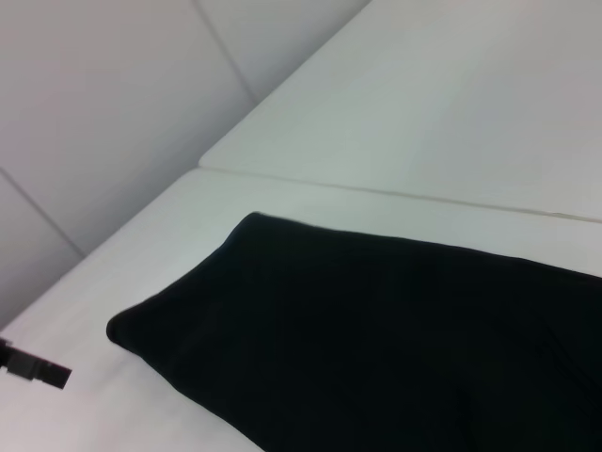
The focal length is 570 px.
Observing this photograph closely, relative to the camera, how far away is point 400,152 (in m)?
0.63

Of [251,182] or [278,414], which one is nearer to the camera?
[278,414]

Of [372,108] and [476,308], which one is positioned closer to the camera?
[476,308]

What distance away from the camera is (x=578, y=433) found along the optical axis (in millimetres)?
312

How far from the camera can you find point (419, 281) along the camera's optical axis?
0.46m

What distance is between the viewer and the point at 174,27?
2.966 feet

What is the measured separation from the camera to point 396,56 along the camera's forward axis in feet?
2.76

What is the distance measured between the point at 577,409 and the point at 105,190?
75.8cm

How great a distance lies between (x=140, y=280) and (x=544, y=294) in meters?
0.47

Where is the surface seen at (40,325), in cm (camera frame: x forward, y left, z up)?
(71.9, 33.2, -12.2)

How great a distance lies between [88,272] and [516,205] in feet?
1.84

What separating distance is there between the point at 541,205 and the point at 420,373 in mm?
179

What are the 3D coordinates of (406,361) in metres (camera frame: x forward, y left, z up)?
(0.399, -0.070, -0.093)

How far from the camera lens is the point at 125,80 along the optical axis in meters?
0.88

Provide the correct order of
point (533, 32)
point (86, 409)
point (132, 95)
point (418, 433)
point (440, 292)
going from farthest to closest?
point (132, 95) > point (533, 32) > point (86, 409) > point (440, 292) > point (418, 433)

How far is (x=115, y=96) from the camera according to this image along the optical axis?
2.867 ft

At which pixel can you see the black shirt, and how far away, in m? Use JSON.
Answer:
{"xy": [377, 347], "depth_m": 0.420}

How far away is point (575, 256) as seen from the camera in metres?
0.41
